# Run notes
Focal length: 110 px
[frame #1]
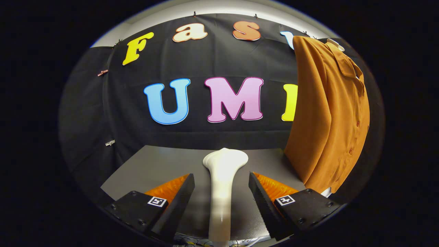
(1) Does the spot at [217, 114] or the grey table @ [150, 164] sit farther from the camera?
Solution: the spot at [217, 114]
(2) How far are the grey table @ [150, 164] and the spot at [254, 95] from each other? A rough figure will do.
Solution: around 672mm
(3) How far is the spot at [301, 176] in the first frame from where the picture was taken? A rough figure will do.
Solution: around 194mm
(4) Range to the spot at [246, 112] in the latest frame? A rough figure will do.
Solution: around 696mm
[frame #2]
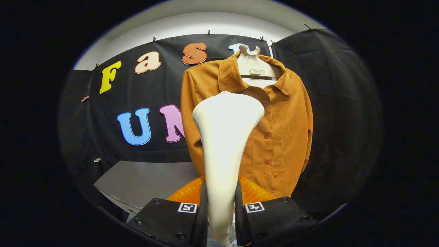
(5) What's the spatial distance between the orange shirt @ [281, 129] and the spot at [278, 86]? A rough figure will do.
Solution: around 146mm
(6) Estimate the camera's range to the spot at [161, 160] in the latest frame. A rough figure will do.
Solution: around 797mm
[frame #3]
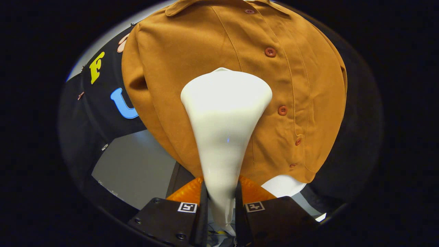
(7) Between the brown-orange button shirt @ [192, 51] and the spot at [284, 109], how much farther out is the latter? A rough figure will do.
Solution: around 37mm
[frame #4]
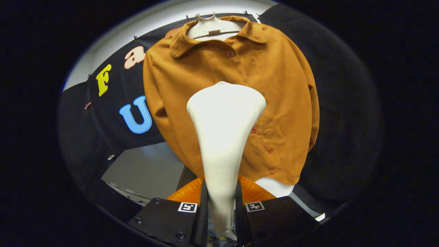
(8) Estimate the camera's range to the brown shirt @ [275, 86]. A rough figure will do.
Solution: around 203mm
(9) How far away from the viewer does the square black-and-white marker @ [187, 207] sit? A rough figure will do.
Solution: around 60mm
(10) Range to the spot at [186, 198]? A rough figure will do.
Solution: around 80mm
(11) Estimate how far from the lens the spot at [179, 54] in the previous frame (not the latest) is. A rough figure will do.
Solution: around 107mm
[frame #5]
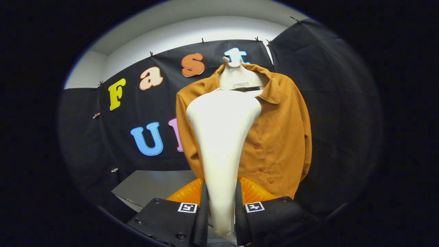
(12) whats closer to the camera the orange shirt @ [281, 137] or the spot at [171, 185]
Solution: the orange shirt @ [281, 137]
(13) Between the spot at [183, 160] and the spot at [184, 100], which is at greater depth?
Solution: the spot at [183, 160]
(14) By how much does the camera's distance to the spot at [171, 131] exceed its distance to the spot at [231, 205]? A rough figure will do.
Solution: around 742mm
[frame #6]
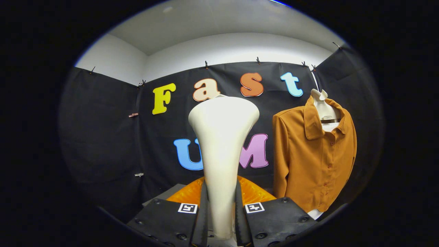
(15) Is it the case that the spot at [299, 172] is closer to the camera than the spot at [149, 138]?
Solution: yes
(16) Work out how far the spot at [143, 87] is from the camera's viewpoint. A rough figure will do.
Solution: around 1029mm
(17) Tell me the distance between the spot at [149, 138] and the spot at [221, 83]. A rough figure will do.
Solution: around 926mm
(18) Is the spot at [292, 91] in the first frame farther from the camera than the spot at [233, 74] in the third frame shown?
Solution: yes
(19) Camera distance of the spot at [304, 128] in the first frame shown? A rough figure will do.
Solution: around 186mm
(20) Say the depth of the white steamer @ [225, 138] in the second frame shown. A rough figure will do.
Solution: around 113mm
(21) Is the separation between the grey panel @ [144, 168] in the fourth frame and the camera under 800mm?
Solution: yes
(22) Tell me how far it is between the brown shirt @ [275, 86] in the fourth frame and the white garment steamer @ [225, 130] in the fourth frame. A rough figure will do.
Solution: around 176mm
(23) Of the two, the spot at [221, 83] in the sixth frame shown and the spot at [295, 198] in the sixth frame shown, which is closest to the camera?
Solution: the spot at [295, 198] in the sixth frame shown
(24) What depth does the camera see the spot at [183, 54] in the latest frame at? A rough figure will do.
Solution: around 1058mm
